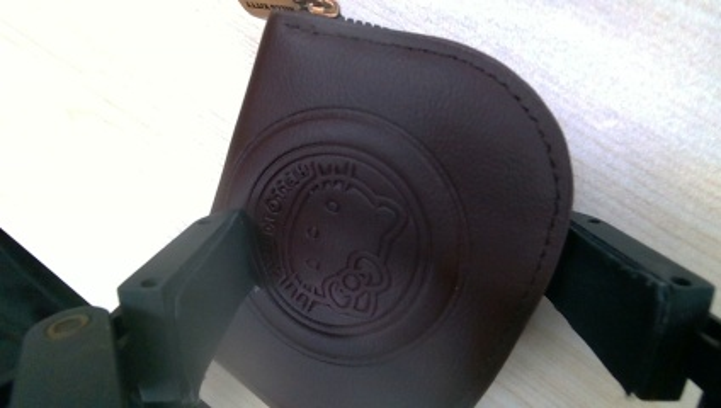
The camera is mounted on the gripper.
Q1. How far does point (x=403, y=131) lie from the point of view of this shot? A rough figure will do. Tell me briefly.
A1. The estimated depth of point (x=403, y=131) from the camera is 0.08 m.

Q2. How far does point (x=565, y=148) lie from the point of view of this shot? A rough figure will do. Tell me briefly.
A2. The estimated depth of point (x=565, y=148) from the camera is 0.07 m.

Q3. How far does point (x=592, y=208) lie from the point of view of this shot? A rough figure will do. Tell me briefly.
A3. The estimated depth of point (x=592, y=208) from the camera is 0.10 m.

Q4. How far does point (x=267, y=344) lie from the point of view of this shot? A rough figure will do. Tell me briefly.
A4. The estimated depth of point (x=267, y=344) from the camera is 0.10 m.

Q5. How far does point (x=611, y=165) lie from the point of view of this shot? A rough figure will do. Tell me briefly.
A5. The estimated depth of point (x=611, y=165) from the camera is 0.09 m.

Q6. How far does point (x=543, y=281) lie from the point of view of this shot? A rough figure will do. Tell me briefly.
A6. The estimated depth of point (x=543, y=281) from the camera is 0.08 m.

